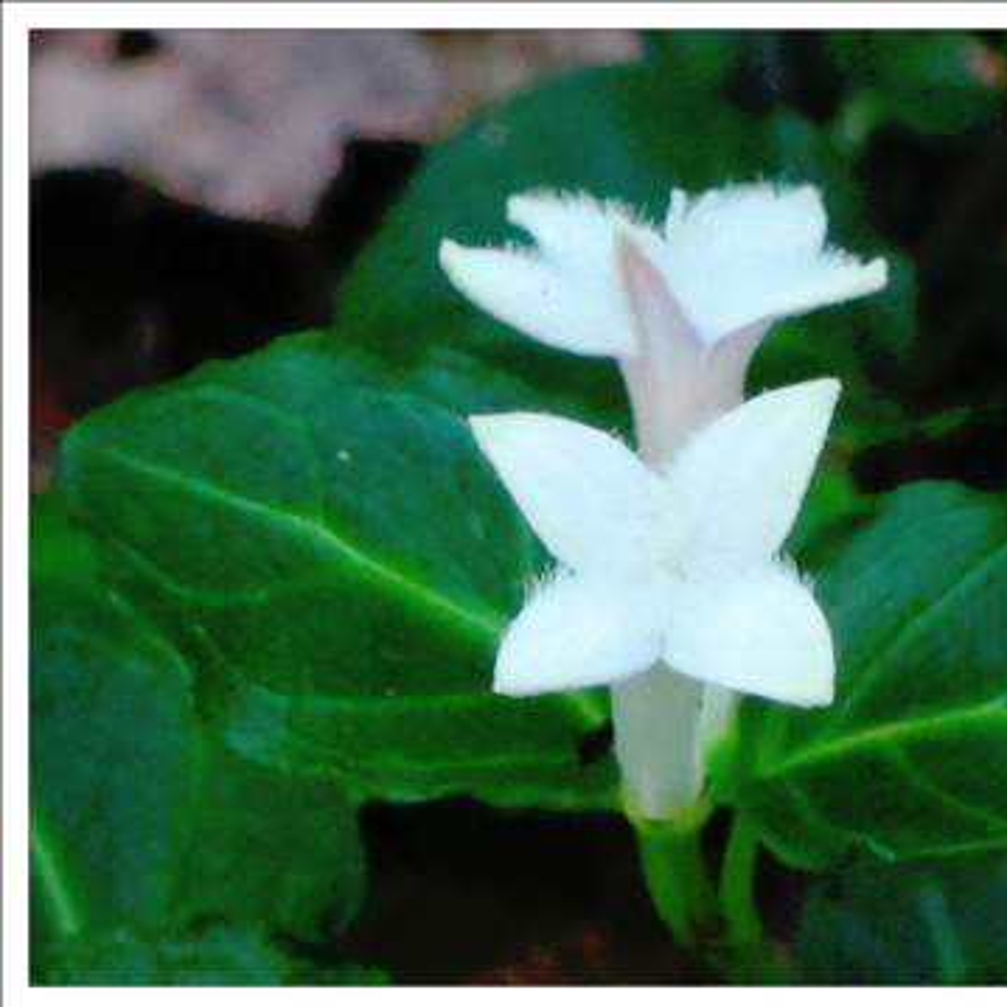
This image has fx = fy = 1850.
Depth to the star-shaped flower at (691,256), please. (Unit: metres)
About 0.054 m from the camera.

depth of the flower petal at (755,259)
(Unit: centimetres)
Close to 5.6 cm.

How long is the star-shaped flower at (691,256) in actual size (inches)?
It measures roughly 0.5 in.

